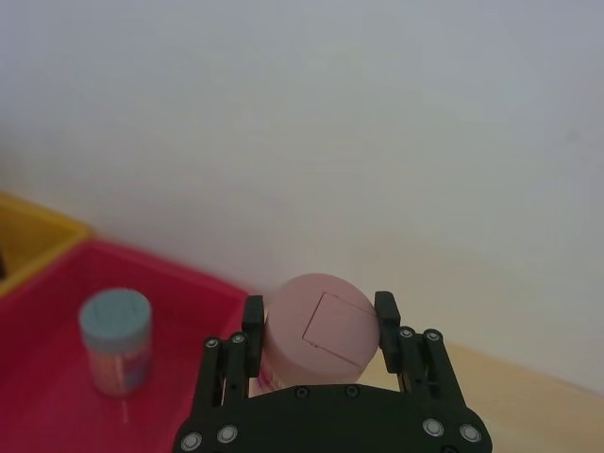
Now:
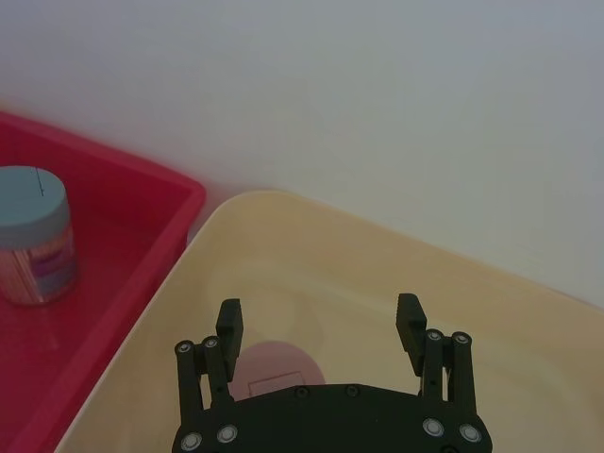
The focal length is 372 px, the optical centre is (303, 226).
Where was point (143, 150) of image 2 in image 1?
[202, 265]
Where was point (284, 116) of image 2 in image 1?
[312, 243]
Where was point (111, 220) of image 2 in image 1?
[175, 321]
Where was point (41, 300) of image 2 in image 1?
[124, 391]
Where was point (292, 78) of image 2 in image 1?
[317, 218]
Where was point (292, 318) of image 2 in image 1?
hidden
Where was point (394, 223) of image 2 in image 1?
[404, 323]
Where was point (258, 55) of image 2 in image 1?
[291, 202]
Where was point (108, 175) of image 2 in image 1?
[175, 287]
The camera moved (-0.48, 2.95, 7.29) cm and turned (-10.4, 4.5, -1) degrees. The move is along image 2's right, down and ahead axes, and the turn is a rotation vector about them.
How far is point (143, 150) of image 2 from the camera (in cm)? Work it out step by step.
Match in image 1: (202, 265)
Lens distortion: small
Corrected for the turn = (202, 265) rotated by (10.4, -4.5, 1) degrees = (170, 195)
Disparity in y = 195 - 150 = 45 px
Pixels from centre = 195 - 226 = -31 px
Depth = (focal length · move down - pixels from centre · move ahead) / disparity = (372 · 2.95 - (-31) · 7.29) / 45 = (1097.4 - (-225.99)) / 45 = 1323.39 / 45 = 29.4 cm
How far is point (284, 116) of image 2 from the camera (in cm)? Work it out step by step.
Match in image 1: (312, 243)
Lens distortion: small
Corrected for the turn = (312, 243) rotated by (10.4, -4.5, 1) degrees = (283, 175)
Disparity in y = 175 - 116 = 59 px
Pixels from centre = 175 - 226 = -51 px
Depth = (focal length · move down - pixels from centre · move ahead) / disparity = (372 · 2.95 - (-51) · 7.29) / 59 = (1097.4 - (-371.79)) / 59 = 1469.19 / 59 = 24.9 cm
